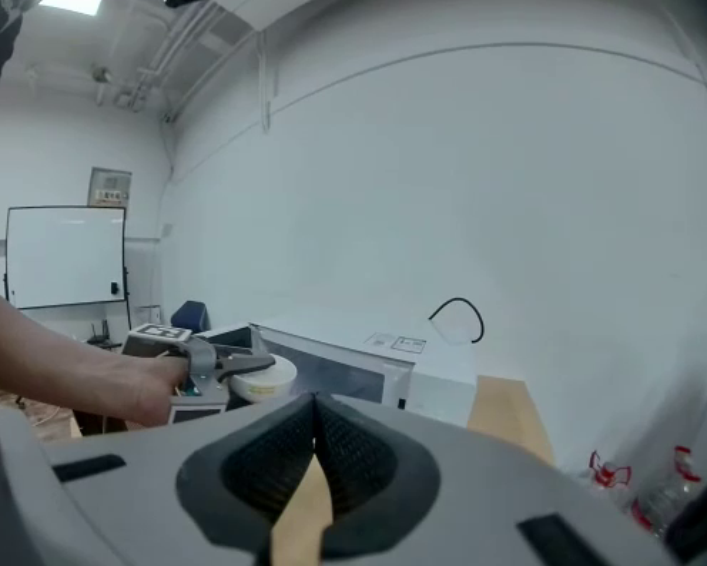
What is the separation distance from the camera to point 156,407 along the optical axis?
0.408ft

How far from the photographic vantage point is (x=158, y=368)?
0.504 ft

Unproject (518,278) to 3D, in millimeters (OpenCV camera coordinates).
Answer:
(538, -15, 635)

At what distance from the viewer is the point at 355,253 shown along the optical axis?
87.4cm

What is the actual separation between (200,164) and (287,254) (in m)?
1.337

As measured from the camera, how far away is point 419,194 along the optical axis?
2.486 feet

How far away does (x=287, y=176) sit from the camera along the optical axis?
1008mm

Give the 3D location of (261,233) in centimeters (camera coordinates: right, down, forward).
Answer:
(-50.4, -28.1, 110.1)

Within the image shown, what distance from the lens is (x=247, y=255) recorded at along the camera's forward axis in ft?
3.812

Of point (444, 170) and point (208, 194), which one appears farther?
point (208, 194)

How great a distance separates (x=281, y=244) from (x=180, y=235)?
133.6cm

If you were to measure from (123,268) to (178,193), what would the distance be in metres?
0.906

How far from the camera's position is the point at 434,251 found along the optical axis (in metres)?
0.748

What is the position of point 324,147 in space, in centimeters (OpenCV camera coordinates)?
(-12.1, -63.9, 91.1)

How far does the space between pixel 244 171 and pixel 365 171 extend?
2.731ft

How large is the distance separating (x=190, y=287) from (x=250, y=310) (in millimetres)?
838

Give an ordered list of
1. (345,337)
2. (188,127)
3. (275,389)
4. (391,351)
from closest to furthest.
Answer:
1. (275,389)
2. (391,351)
3. (345,337)
4. (188,127)

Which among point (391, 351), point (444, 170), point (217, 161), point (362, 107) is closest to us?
point (391, 351)

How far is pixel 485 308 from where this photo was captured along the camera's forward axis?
26.88 inches

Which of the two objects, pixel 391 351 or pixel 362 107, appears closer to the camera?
pixel 391 351

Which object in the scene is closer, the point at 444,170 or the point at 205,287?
the point at 444,170

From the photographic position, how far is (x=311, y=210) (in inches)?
37.52

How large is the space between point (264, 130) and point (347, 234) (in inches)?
35.52
